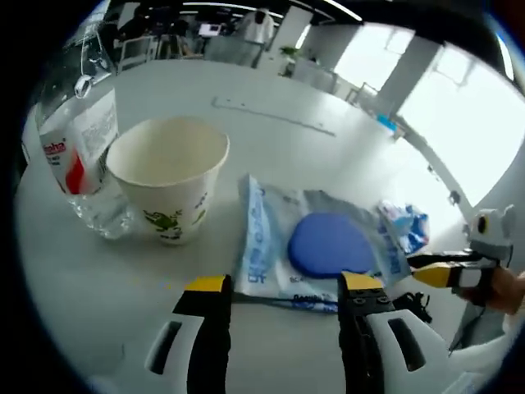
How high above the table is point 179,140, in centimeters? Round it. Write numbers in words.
seven centimetres

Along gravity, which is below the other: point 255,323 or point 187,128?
point 255,323

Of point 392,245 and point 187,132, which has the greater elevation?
point 187,132

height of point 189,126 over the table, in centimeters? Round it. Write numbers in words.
eight centimetres

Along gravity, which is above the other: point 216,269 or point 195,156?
point 195,156

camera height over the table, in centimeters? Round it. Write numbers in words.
fourteen centimetres

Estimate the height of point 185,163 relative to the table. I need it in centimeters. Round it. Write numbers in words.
five centimetres

